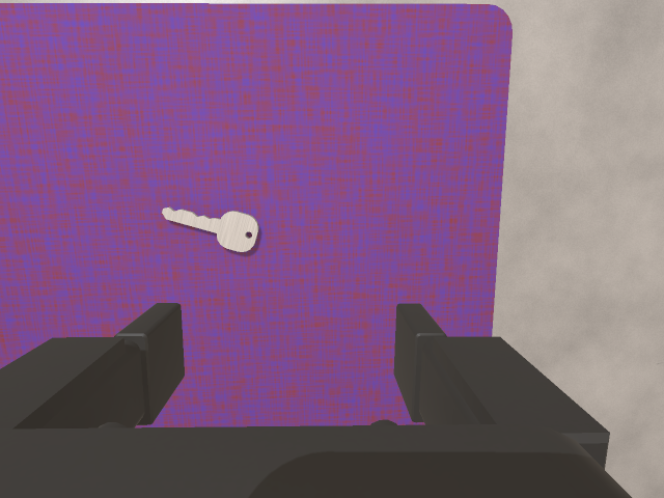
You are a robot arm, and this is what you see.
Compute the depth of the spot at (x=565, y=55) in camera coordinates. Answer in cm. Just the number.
22.8
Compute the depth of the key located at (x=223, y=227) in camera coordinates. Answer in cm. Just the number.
23.4
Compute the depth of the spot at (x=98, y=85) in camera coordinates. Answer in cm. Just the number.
21.9
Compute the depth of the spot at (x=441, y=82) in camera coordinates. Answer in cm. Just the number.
22.7
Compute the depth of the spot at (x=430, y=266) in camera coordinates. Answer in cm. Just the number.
24.8
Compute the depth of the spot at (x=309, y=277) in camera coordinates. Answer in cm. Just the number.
24.6
